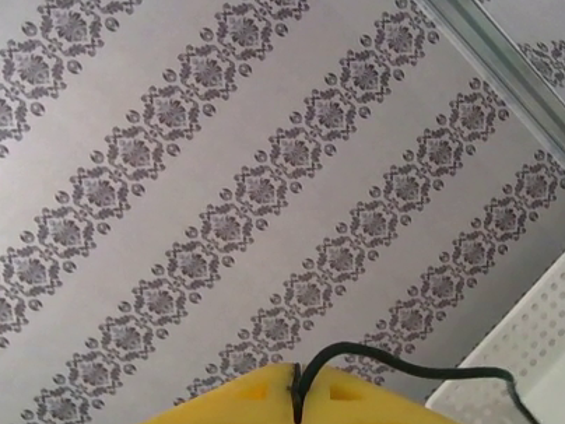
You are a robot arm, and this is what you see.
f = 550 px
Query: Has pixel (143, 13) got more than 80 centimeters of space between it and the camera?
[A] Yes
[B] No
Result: B
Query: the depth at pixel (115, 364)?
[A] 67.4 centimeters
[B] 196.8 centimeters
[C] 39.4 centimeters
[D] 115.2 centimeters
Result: A
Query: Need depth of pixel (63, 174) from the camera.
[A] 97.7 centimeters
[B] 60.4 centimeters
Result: B
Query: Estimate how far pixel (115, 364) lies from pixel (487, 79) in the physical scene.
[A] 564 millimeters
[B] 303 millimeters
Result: A
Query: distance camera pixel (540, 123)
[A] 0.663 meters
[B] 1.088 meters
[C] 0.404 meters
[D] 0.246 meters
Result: A
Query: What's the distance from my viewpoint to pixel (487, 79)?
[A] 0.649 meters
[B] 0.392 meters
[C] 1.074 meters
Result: A
